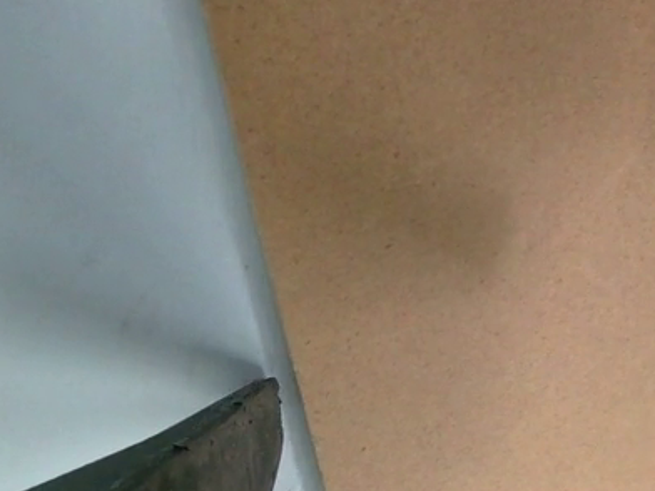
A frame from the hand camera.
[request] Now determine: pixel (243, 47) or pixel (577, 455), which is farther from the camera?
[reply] Of pixel (243, 47) and pixel (577, 455), the one farther from the camera is pixel (577, 455).
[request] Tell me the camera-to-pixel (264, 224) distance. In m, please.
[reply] From the viewpoint of this photo, pixel (264, 224) is 0.137 metres away.
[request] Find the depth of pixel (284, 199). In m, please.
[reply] The z-distance from the camera to pixel (284, 199) is 0.136 metres.
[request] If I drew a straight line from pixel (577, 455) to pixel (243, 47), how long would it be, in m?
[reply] The actual distance between pixel (577, 455) and pixel (243, 47) is close to 0.139 metres.
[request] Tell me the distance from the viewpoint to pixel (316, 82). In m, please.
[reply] Pixel (316, 82) has a depth from the camera of 0.129 metres.
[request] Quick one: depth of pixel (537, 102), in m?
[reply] The z-distance from the camera to pixel (537, 102) is 0.142 metres.
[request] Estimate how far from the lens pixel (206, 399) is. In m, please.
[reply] The distance from the camera to pixel (206, 399) is 0.150 metres.
